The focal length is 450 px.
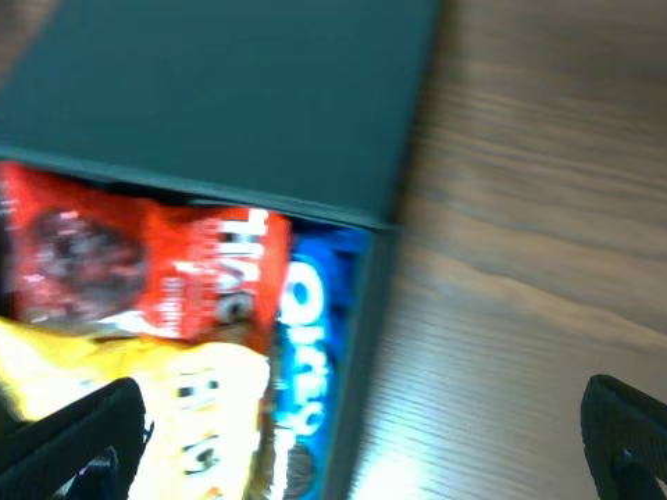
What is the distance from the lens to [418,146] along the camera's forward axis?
0.799 feet

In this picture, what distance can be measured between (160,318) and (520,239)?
0.185m

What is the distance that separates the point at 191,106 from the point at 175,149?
0.075 ft

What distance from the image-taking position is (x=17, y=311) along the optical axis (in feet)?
0.787

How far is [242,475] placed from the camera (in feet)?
0.712

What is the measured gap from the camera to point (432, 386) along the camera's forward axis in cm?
25.1

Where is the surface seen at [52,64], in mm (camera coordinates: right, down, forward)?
(-136, -90, 224)

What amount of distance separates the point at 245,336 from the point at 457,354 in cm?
11.5

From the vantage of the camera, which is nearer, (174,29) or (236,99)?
(236,99)

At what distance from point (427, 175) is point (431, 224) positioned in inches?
1.05

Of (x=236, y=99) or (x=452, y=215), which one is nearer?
(x=236, y=99)

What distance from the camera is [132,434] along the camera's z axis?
0.093 m

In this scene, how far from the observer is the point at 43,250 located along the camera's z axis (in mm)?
231

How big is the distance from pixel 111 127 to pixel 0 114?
58 millimetres

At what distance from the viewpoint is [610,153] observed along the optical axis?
22.0cm

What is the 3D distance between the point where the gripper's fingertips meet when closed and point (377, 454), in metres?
0.189

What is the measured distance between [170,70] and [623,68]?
8.68 inches

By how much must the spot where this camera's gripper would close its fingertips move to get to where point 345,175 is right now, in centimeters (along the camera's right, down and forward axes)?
(0.0, -6.3, 8.2)

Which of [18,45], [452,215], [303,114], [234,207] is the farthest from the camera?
[18,45]

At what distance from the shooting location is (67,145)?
0.658ft

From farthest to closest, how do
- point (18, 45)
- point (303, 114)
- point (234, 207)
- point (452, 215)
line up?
point (18, 45) → point (452, 215) → point (234, 207) → point (303, 114)

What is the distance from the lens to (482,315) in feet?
0.793

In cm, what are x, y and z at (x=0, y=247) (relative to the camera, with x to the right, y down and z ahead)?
(-16.9, -0.1, 23.6)

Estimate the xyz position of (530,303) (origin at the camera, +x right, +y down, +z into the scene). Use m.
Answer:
(0.105, 0.029, 0.235)

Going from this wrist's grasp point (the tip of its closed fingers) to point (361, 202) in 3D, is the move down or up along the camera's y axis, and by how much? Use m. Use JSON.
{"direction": "up", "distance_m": 0.053}

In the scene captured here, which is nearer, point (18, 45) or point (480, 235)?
point (480, 235)

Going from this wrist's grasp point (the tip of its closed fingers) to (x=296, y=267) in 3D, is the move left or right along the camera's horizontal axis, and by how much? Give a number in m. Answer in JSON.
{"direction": "left", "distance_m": 0.022}
